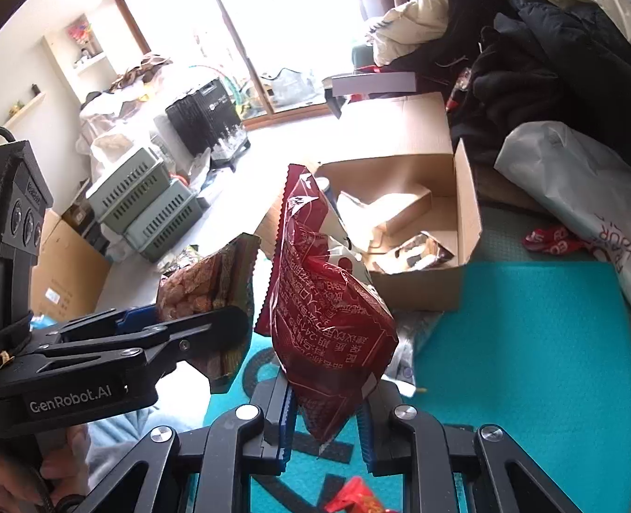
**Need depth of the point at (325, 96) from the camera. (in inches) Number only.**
51.7

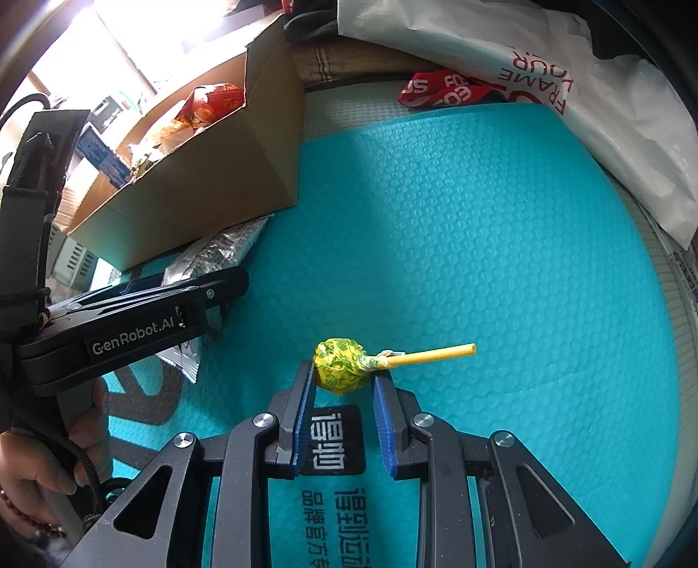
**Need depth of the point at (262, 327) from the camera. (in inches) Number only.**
6.2

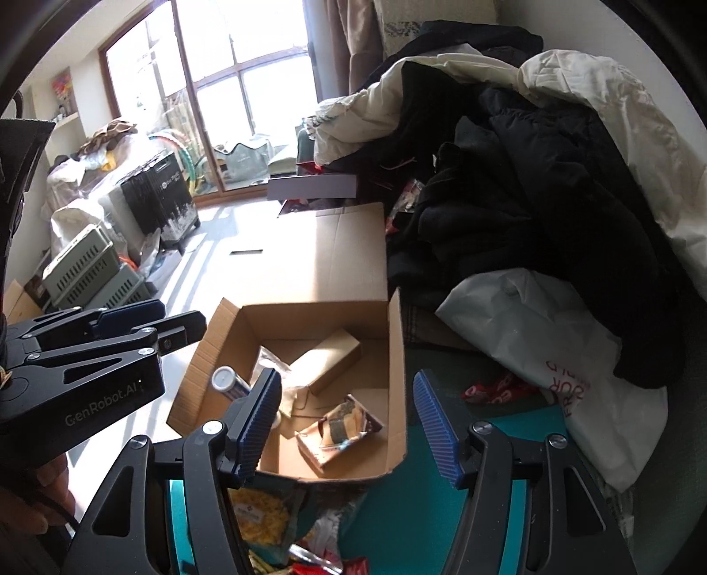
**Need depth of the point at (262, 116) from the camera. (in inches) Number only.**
89.3

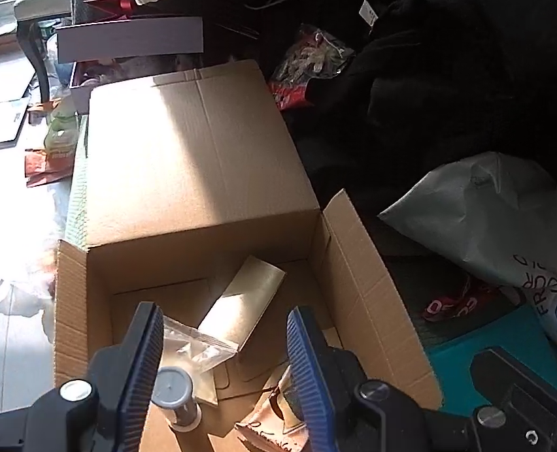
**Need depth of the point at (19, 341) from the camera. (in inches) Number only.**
28.6

